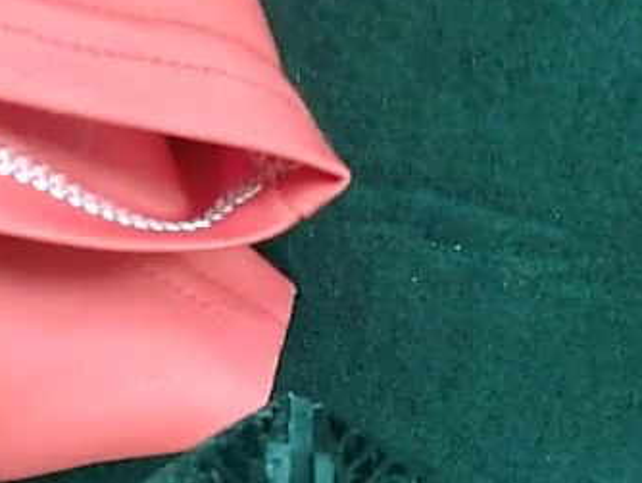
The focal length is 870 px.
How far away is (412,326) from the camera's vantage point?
0.184 meters

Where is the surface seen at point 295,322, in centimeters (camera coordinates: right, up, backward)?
(-0.5, -1.7, -18.4)

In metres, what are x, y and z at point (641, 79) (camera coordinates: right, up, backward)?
(0.065, 0.033, -0.180)

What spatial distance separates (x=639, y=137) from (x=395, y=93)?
0.168ft

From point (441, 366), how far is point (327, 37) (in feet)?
0.238

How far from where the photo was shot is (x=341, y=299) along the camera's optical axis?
184 mm

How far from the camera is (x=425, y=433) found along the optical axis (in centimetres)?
18.5

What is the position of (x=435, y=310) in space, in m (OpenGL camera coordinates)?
(0.024, -0.015, -0.184)

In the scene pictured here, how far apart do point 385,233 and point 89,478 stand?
3.24 inches

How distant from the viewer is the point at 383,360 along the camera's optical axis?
0.606 ft

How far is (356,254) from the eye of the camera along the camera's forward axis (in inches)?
7.22

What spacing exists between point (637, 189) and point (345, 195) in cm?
6.1

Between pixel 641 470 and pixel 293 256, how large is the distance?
0.289 feet

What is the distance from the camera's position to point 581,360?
0.604 ft

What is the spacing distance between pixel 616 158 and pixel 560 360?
4.4 centimetres

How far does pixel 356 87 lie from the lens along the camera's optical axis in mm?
181

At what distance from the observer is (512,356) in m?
0.184

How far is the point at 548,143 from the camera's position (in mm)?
181
